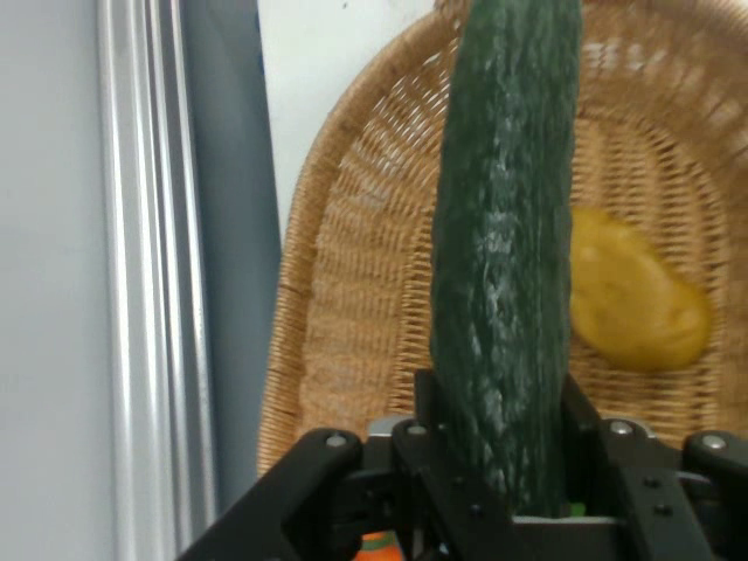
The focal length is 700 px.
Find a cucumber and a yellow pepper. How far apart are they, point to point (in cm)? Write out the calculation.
Cucumber: pixel (503, 216), depth ~ 15.1 cm
Yellow pepper: pixel (637, 312), depth ~ 32.0 cm
Difference in the image plane ~ 9.5 cm
Depth difference = 32.0 - 15.1 = 16.9 cm
Total distance = sqrt(difference in the image plane**2 + depth difference**2) = sqrt(9.5**2 + 16.9**2) = 19.4 cm
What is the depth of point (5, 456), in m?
0.535
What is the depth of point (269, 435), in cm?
37.4
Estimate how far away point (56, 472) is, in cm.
56.7
